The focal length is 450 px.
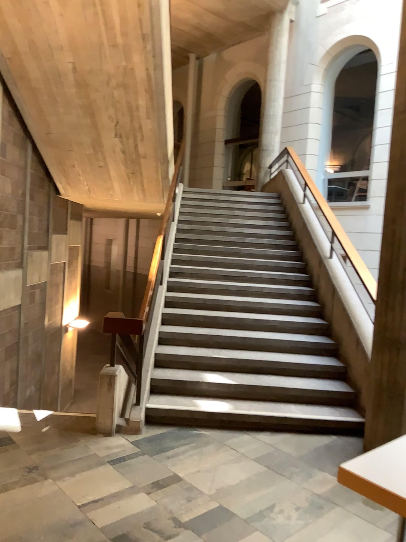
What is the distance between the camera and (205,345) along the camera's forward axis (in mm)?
4656

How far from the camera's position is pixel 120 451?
10.9 feet

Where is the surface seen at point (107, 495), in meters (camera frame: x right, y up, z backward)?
(-0.58, -1.41, -2.73)

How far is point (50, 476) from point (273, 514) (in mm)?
1429

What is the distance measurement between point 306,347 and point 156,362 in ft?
5.20

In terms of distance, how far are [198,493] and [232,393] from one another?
4.72 ft

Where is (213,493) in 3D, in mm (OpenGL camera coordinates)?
(73, -1454, -2846)

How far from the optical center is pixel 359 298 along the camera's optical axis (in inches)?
177

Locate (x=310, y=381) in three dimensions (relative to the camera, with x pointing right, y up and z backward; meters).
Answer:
(1.05, -1.12, -4.32)

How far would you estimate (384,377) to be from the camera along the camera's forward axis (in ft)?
11.2

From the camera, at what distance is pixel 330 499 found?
111 inches

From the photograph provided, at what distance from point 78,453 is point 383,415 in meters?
2.31

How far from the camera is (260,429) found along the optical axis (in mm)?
3842

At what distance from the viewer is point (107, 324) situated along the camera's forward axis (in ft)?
13.0

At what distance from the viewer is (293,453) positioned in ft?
11.4

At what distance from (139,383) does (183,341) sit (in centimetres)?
78

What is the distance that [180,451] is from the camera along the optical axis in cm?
338
